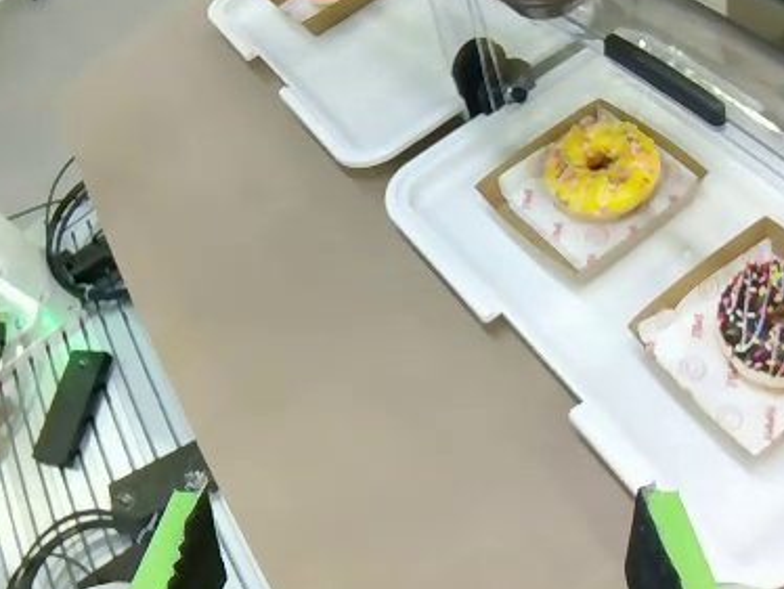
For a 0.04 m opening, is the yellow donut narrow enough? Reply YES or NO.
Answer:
NO
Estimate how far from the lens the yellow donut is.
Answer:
Approximately 0.590 m.
